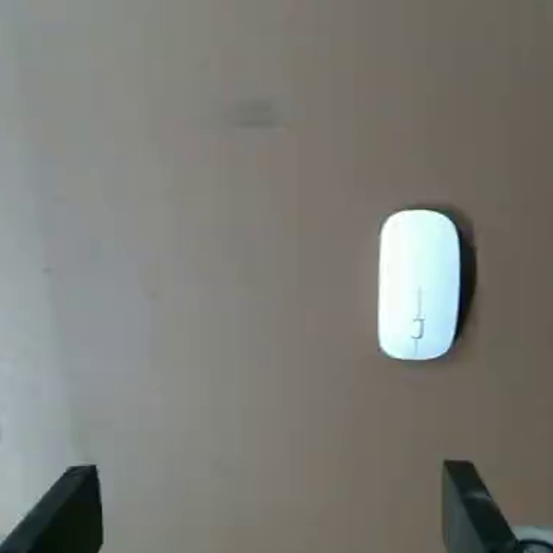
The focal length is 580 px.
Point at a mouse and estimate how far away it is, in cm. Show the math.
Location: (420, 280)
Edge pixels: (420, 210), (420, 360)
Size in the image = 360 - 210 = 150 px
Physical size ~ 11.1 cm
Depth = focal length * physical size / size in the image = 580 * 11.1 / 150 = 42.9 cm
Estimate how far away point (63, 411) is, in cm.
45.7
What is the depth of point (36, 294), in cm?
44.8
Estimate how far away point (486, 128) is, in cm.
42.6
